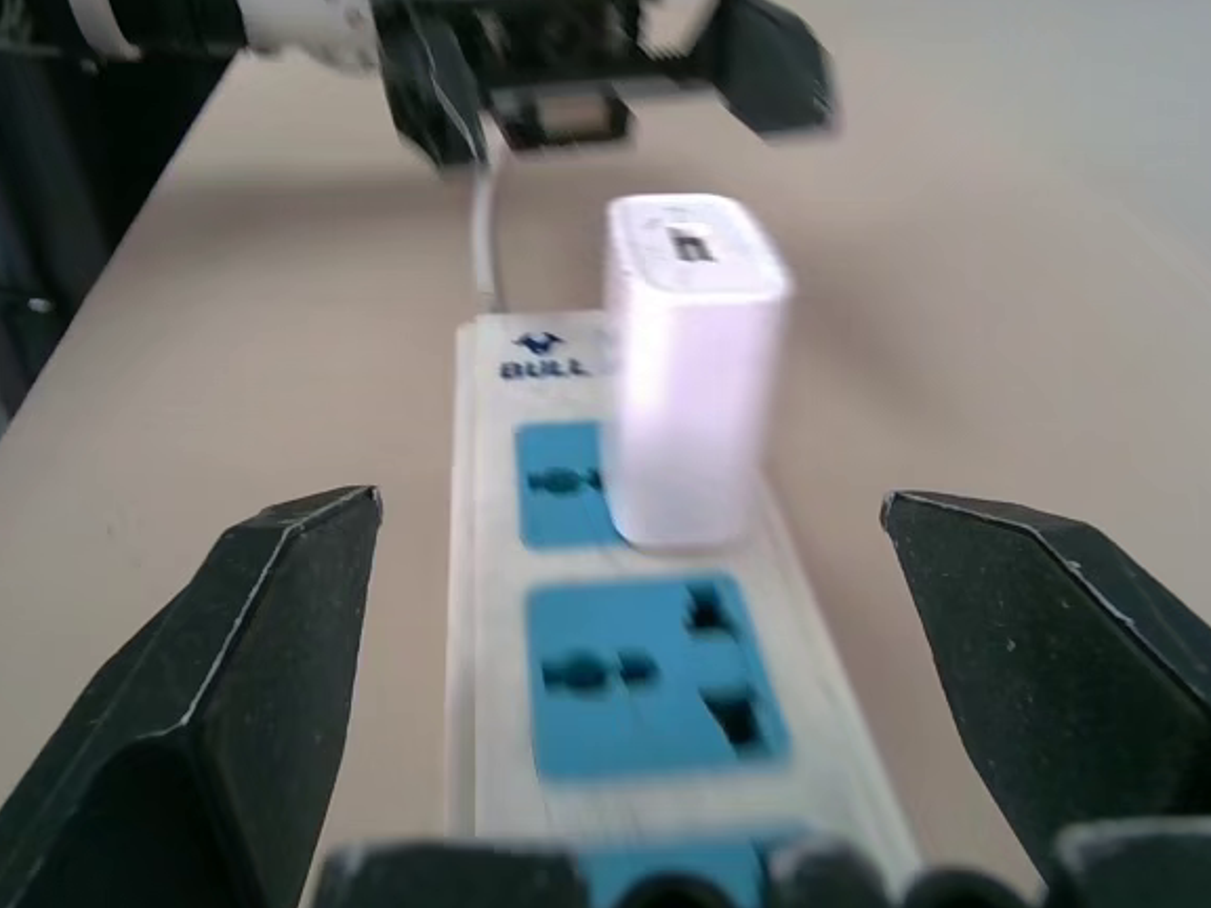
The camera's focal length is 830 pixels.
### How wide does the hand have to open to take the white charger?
Around 2.6 centimetres across.

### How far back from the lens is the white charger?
Approximately 13.3 centimetres.

